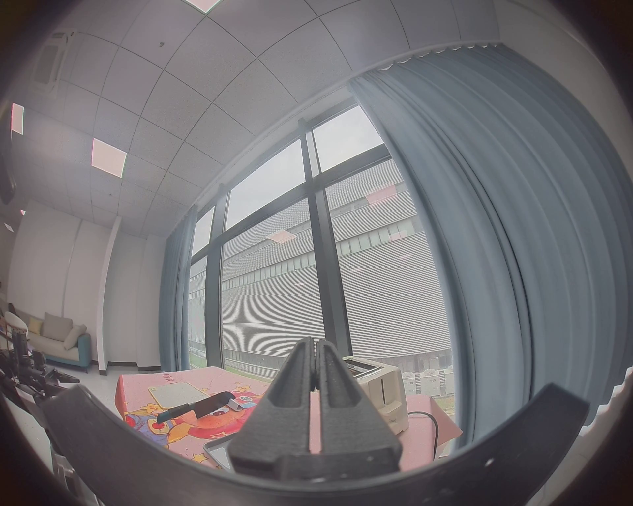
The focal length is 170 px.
Between the spot at (x=250, y=193) and the spot at (x=378, y=151), which is further from where the shot was taken?
the spot at (x=250, y=193)
Camera distance of the spot at (x=196, y=390)? I need it in centimeters.
approx. 51.4 cm
how far away is the spot at (x=398, y=226) from the spot at (x=196, y=390)
I need it in centimeters.
approx. 127.9 cm
Estimate depth: the spot at (x=398, y=226). I need it in centimeters.
approx. 88.9 cm
If I'm looking through this camera, how far away is the spot at (x=294, y=187)? I need it in centimeters.
approx. 137.6 cm
How far back from the lens is the spot at (x=422, y=335)? I need it in centimeters.
approx. 69.6 cm
What is the depth value of the spot at (x=316, y=208)? I need it in centimeters.
approx. 114.5 cm
